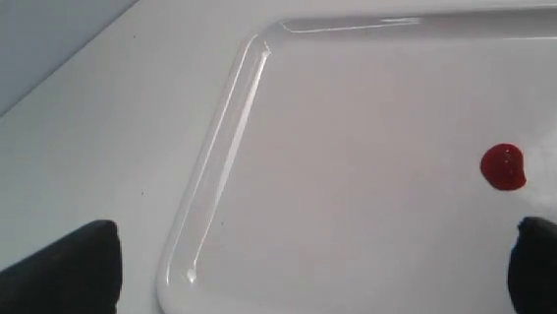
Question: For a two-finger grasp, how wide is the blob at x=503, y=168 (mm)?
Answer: 19

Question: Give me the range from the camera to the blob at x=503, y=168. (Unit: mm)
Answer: 229

